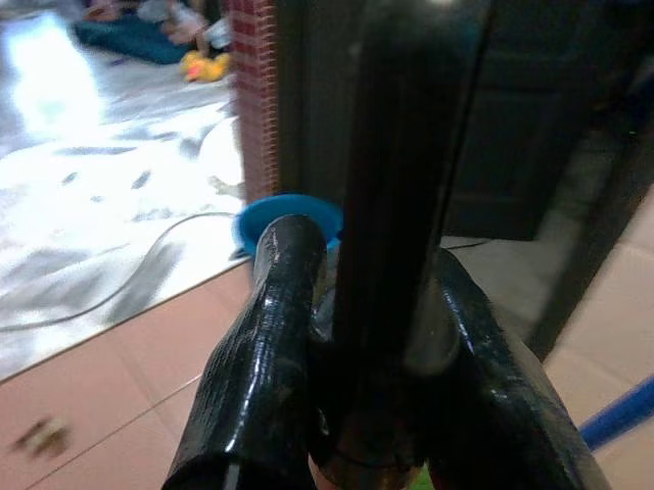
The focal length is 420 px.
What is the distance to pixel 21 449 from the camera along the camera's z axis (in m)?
0.821

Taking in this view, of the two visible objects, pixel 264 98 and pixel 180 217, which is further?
pixel 180 217

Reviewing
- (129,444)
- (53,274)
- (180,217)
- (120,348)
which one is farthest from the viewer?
(180,217)

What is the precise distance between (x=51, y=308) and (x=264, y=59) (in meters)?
0.844

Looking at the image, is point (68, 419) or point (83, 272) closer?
point (68, 419)

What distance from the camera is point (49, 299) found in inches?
43.94

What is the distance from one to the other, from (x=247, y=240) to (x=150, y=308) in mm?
343

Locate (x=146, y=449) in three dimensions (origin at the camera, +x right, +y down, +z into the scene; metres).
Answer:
(-0.363, 0.413, 0.828)

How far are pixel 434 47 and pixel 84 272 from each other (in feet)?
4.472

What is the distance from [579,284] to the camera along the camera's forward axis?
72.3 cm

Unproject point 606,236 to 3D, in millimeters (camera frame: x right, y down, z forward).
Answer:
(446, -10, 669)

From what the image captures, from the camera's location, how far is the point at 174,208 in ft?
4.806

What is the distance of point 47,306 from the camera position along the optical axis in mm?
1097

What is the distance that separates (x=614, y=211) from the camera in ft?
2.162

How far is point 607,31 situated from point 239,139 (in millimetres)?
992

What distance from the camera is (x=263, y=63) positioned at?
102.6 cm

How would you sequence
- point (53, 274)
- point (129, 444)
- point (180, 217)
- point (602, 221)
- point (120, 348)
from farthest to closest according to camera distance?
point (180, 217)
point (53, 274)
point (120, 348)
point (129, 444)
point (602, 221)

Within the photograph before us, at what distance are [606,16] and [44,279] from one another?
1597mm

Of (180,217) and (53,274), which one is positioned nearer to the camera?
(53,274)

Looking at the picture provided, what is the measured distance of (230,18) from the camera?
105.5 centimetres

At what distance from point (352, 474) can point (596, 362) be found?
0.821 m

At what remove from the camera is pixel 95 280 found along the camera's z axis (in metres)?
1.181

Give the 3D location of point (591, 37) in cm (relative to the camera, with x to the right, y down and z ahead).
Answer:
(63.5, -49.8, 101.2)
